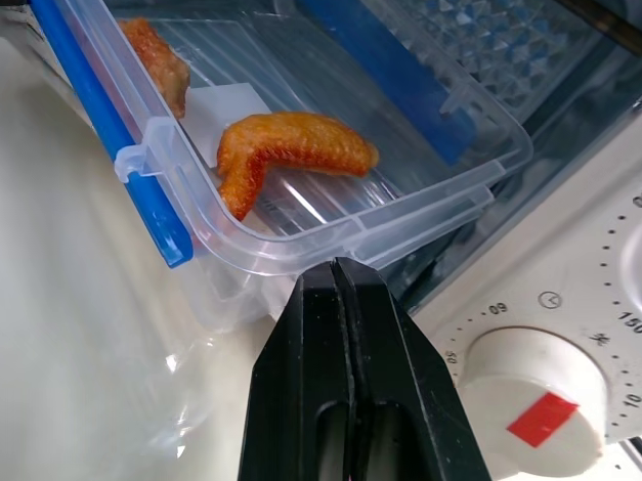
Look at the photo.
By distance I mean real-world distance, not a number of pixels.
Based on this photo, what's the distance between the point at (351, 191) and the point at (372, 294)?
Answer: Approx. 5.4 inches.
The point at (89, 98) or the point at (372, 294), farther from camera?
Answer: The point at (89, 98).
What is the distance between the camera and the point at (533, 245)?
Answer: Approx. 4.7 inches.
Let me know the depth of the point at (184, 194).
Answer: Approx. 3.9 inches.
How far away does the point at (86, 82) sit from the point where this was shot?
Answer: Approx. 4.5 inches.
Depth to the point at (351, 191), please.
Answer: Approx. 8.2 inches.
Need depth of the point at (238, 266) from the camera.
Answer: Approx. 3.8 inches.
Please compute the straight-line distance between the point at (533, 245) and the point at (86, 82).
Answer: Approx. 5.5 inches.
